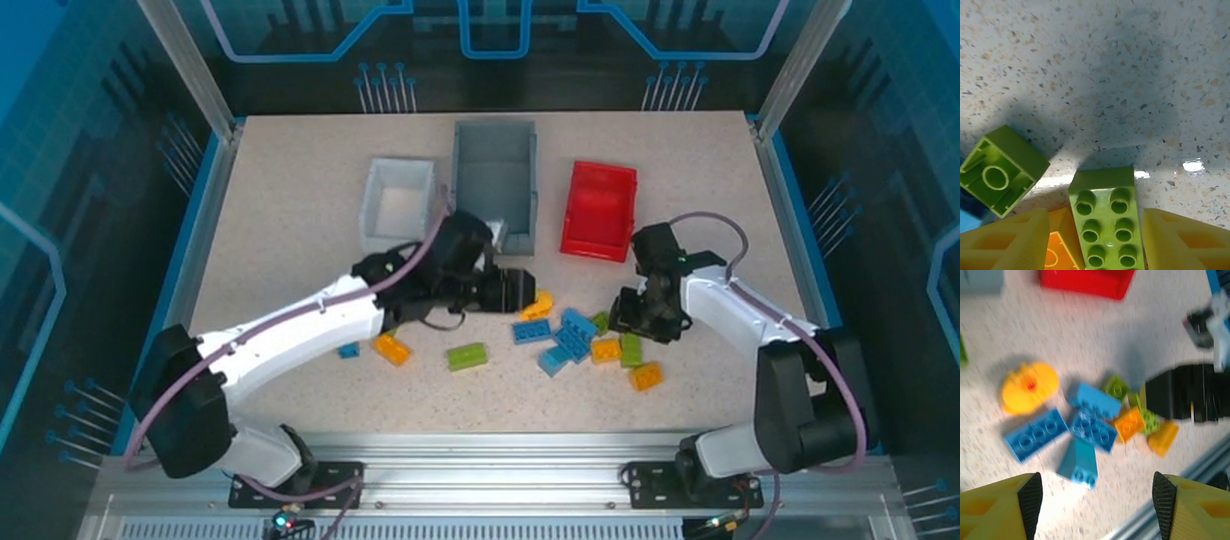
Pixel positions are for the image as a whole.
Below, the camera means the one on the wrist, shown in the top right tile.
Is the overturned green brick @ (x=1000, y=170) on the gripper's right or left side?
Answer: left
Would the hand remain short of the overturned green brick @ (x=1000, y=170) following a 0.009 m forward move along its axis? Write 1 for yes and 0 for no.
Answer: 1
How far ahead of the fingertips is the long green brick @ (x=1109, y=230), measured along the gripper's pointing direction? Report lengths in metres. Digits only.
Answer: 0.009
